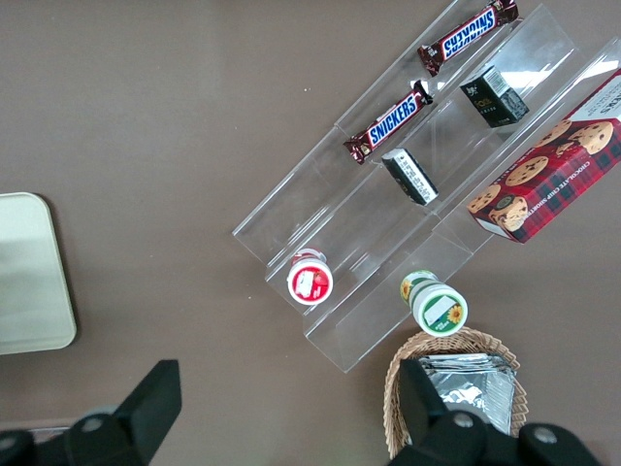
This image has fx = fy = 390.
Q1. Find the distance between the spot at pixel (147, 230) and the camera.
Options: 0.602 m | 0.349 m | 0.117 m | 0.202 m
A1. 0.602 m

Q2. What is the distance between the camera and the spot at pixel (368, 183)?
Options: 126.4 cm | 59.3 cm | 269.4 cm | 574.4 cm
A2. 59.3 cm

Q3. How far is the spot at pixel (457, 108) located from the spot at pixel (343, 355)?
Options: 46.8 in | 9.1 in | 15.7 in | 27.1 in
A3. 15.7 in

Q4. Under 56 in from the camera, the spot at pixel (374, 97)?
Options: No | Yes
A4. Yes

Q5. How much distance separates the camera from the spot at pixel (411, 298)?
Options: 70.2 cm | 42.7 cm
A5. 42.7 cm

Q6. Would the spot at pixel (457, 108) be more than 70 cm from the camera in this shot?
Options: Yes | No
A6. No

